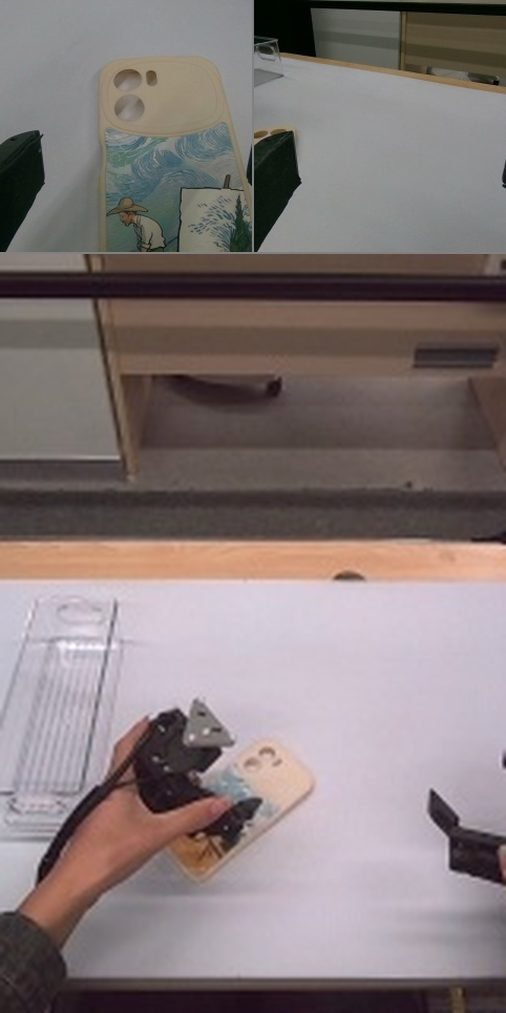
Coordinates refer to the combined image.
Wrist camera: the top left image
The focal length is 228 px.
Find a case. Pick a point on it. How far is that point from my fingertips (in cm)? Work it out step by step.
Where the fingertips would meet: pixel (141, 139), depth: about 11.2 cm
Case: pixel (166, 142), depth: about 13.0 cm
Ahead = object depth - fingertip depth = 13.0 - 11.2 = 1.8 cm
Right of the fingertips: about 1.6 cm
Down from the fingertips: about 0.3 cm
Distance = sqrt(ahead^2 + right^2 + down^2) = sqrt(1.8^2 + 1.6^2 + 0.3^2) = 2.4 cm
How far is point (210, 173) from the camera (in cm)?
12.2
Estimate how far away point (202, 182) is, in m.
0.120
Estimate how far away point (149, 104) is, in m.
0.141
